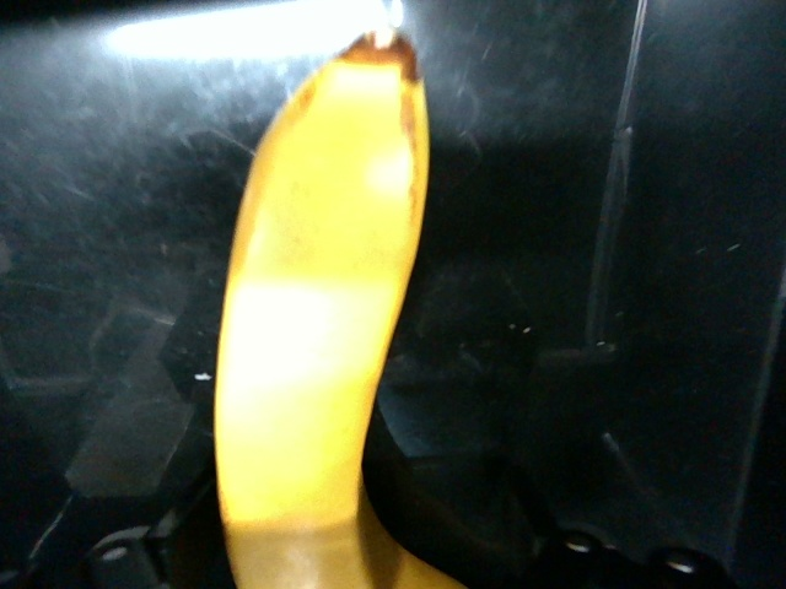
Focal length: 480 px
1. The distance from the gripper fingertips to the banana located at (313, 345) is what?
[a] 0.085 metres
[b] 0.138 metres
[a] 0.085 metres
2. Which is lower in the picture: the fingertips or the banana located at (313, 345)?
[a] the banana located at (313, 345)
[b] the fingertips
[b] the fingertips
